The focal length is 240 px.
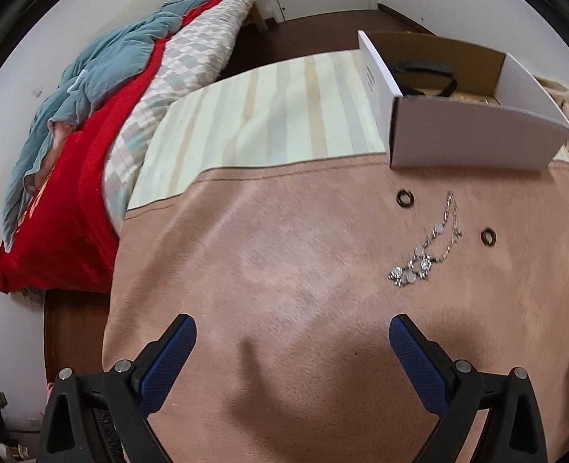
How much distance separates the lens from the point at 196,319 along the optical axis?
0.540 ft

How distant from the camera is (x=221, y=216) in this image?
191 mm

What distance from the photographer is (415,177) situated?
0.162m

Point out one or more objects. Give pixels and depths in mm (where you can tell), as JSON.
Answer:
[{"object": "striped cloth", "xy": [270, 112], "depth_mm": 218}, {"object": "pink cloth", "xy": [290, 294], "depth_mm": 155}, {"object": "white cardboard box", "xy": [467, 143], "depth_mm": 125}, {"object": "silver chain", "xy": [429, 251]}]

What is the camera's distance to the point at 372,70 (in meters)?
0.150

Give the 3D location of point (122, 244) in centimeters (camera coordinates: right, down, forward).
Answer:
(-18.7, 1.1, 22.6)

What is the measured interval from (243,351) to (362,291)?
0.297 feet

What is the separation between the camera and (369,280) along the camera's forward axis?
0.144 metres

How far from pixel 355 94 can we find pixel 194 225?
8.11 inches

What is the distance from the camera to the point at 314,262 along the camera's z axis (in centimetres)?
15.9

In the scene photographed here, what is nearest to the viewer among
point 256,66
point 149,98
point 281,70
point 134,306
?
point 134,306

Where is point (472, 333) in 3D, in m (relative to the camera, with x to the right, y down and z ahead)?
(0.123, 0.064, 0.108)

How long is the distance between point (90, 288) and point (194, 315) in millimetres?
546

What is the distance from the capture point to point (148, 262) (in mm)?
190

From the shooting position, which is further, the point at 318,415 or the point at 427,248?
the point at 427,248

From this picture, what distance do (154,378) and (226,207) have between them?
0.148m

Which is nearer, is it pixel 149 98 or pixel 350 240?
pixel 350 240

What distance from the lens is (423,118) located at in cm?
11.6
